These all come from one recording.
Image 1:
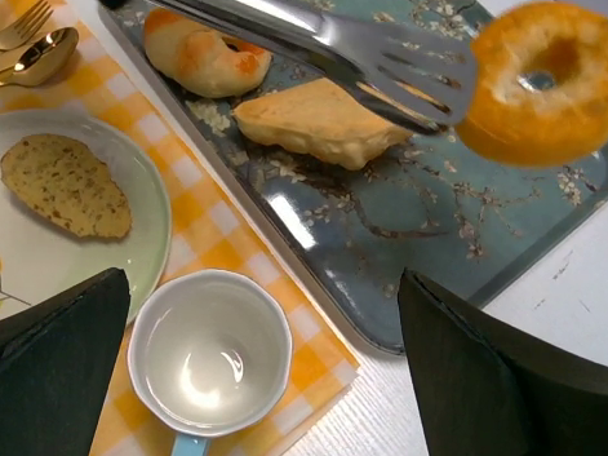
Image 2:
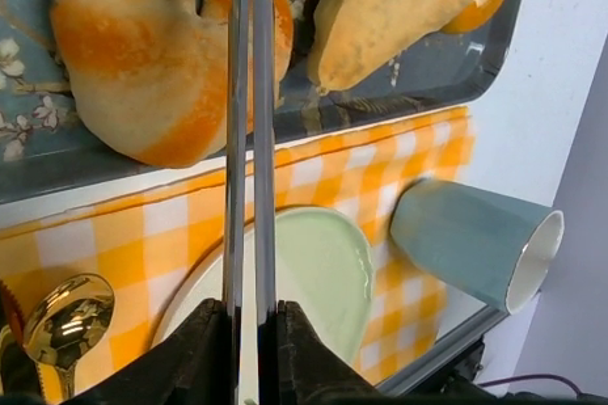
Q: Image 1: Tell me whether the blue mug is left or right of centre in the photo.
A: Left
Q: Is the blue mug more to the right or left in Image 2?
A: Right
